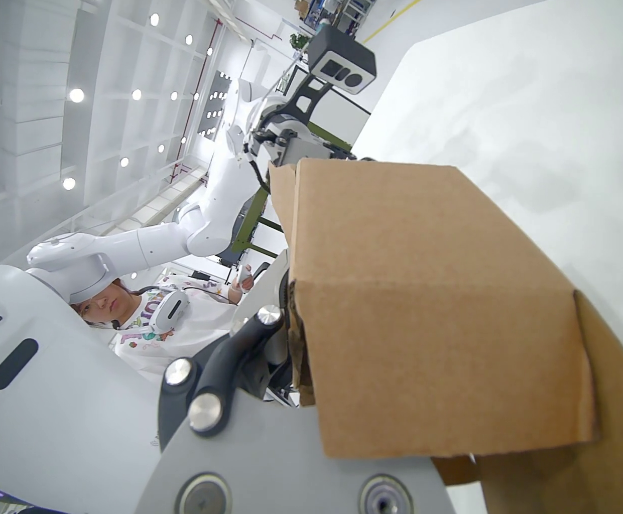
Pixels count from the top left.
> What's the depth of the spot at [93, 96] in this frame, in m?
3.361 m.
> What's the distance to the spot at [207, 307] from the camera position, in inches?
34.9 in.
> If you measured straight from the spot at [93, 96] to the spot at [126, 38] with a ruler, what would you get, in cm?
106.1 cm.
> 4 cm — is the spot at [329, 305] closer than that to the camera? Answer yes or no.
No.
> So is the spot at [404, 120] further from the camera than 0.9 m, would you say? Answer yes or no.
No.
